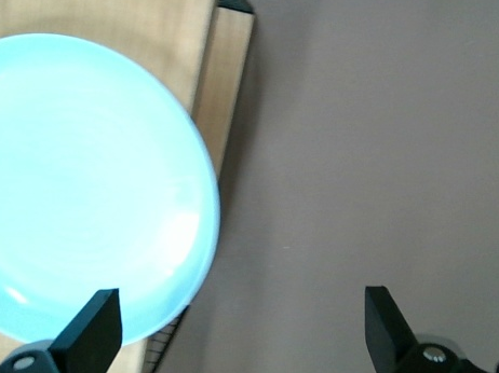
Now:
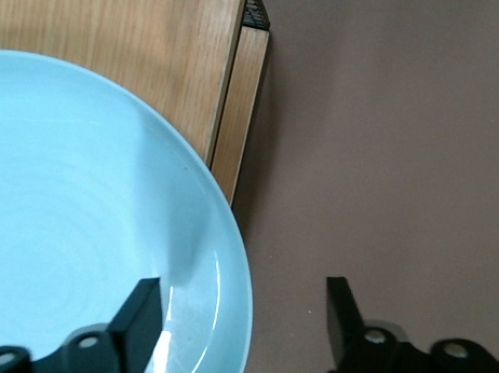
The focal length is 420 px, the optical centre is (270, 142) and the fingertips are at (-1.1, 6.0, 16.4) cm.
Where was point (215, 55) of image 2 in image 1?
[195, 37]
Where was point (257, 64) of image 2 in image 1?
[243, 41]
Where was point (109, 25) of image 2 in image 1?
[121, 15]
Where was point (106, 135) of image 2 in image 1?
[119, 93]
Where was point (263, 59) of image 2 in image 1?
[248, 38]
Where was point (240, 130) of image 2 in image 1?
[229, 96]
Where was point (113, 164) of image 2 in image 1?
[124, 114]
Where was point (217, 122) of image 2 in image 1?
[197, 85]
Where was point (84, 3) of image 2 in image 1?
[104, 0]
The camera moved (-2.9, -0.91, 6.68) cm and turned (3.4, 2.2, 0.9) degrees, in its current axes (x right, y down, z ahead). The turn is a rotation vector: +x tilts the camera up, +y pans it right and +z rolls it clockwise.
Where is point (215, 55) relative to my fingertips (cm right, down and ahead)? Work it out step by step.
In image 1: (195, 37)
Lens distortion: small
Corrected for the turn = (195, 37) rotated by (-3.4, -2.2, -0.9) degrees = (178, 64)
Parallax in x = 178 - 215 = -37 px
Pixels from centre = 178 - 270 = -92 px
Depth = (focal length * move right - pixels from centre * move ahead) / parallax = (420 * (-2.9) - (-92) * 6.68) / (-37) = (-1218 - (-614.56)) / (-37) = -603.44 / (-37) = 16.3 cm
Right of the camera = (x - centre x) * depth / focal length = (215 - 270) * 16.3 / 420 = -2.1 cm
Down from the camera = (y - centre y) * depth / focal length = (55 - 142) * 16.3 / 420 = -3.4 cm
From the fingertips = (right, down, depth) - fingertips = (-2.1, -3.4, 16.3) - (-1.1, 6.0, 16.4) = (-1.0, -9.4, -0.1) cm
Between the fingers? no
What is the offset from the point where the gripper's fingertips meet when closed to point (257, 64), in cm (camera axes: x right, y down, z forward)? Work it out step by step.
In image 1: (243, 41)
Lens distortion: small
Corrected for the turn = (243, 41) rotated by (-3.4, -2.2, -0.9) degrees = (226, 67)
Parallax in x = 226 - 257 = -31 px
Pixels from centre = 226 - 270 = -44 px
Depth = (focal length * move right - pixels from centre * move ahead) / parallax = (420 * (-2.9) - (-44) * 6.68) / (-31) = (-1218 - (-293.92)) / (-31) = -924.08 / (-31) = 29.8 cm
Right of the camera = (x - centre x) * depth / focal length = (257 - 270) * 29.8 / 420 = -0.9 cm
Down from the camera = (y - centre y) * depth / focal length = (64 - 142) * 29.8 / 420 = -5.5 cm
From the fingertips = (right, down, depth) - fingertips = (-0.9, -5.5, 29.8) - (-1.1, 6.0, 16.4) = (0.2, -11.5, 13.4) cm
Between the fingers? no
